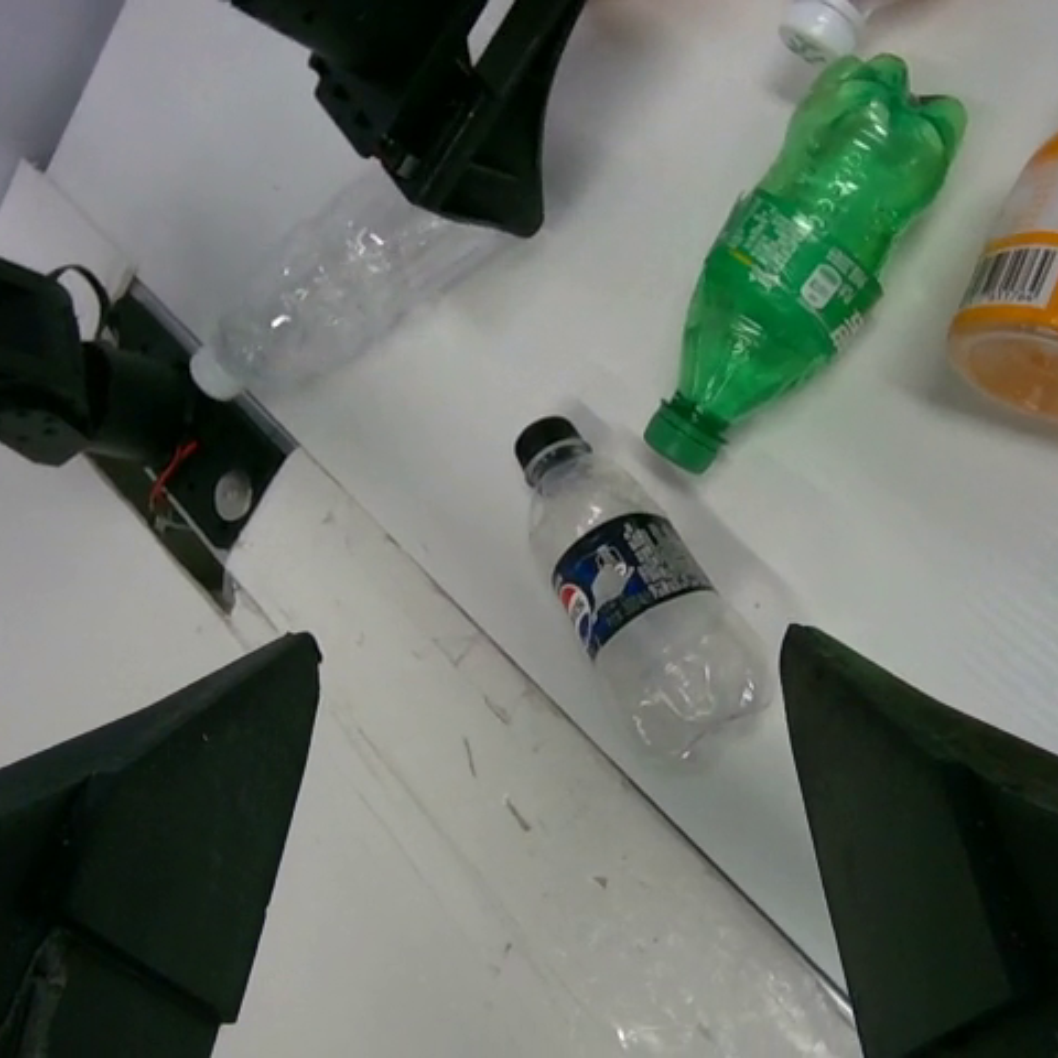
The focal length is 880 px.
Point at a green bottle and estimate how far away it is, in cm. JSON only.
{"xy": [787, 287], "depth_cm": 30.5}
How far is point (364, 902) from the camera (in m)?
0.446
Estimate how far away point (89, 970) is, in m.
0.080
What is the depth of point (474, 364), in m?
0.436
